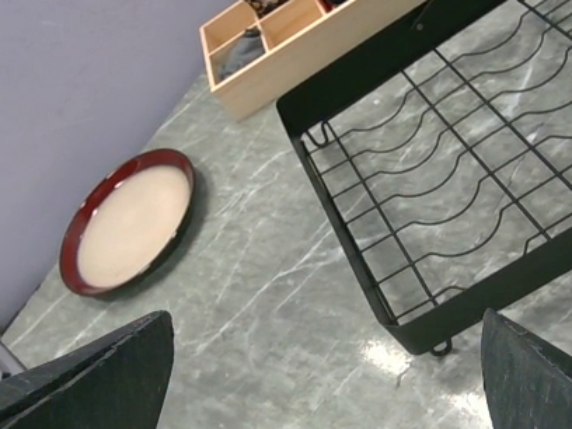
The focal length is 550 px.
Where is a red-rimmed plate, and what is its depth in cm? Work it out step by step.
Location: (125, 229)
Edges: (67, 286), (190, 163)
Apparent span = √((190 - 67)² + (286 - 163)²) = 174 px
Physical span ≈ 20.0 cm
Distance from the camera = focal length × physical span / apparent span = 550 × 20.0 / 174 = 63.2 cm
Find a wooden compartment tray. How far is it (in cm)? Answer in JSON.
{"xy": [306, 37], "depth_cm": 61.0}
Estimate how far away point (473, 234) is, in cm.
43.5
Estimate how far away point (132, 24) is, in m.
0.74
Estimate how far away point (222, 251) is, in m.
0.57
